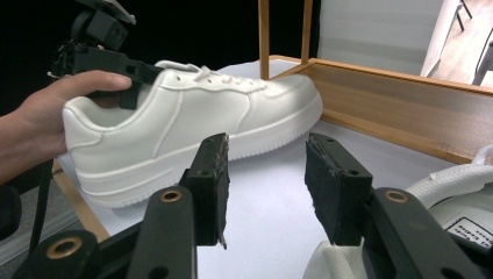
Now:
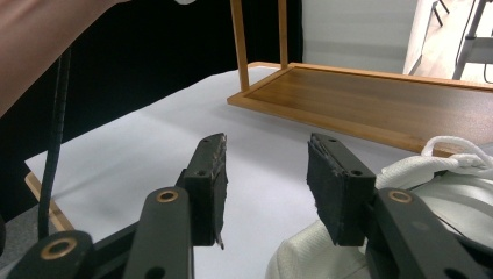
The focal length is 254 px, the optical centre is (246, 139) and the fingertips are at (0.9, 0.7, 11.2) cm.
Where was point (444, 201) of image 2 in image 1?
[487, 213]
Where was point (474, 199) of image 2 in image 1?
out of view
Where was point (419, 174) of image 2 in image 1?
[473, 184]
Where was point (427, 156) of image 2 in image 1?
[481, 164]
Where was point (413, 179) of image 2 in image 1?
[464, 188]
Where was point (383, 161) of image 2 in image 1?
[410, 165]
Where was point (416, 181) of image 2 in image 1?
[464, 190]
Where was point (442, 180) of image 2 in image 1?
[485, 191]
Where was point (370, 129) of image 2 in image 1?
[394, 132]
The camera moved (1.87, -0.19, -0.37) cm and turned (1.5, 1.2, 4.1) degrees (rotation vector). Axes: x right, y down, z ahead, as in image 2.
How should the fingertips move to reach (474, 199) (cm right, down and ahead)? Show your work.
Same point in image 1: out of view, so can't triangulate
Estimated depth ≈ 14.7 cm
Right of the camera ≈ 13.4 cm
Down from the camera ≈ 3.5 cm
From the fingertips = (right, down, depth) - fingertips = (13.4, 3.5, 14.7) - (0.9, 0.7, 11.2) = (12.5, 2.8, 3.5) cm
Is that point where the fingertips would close? no
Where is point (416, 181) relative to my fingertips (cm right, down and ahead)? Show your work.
Same point in image 1: (464, 190)
Lens distortion: small
With the camera's turn undone = (464, 190) rotated by (-1.5, -1.2, -4.1) degrees = (459, 181)
Disparity in x = 459 - 416 = 43 px
Pixels from centre = 459 - 246 = 213 px
Depth = (focal length * move right - pixels from centre * move ahead) / disparity = (254 * 1.87 - 213 * (-0.37)) / 43 = (474.98 - (-78.81)) / 43 = 553.79 / 43 = 12.9 cm
Right of the camera ≈ 8.8 cm
Down from the camera ≈ 2.2 cm
From the fingertips = (right, down, depth) - fingertips = (8.8, 2.2, 12.9) - (0.9, 0.7, 11.2) = (7.9, 1.5, 1.7) cm
Is that point where the fingertips would close? no
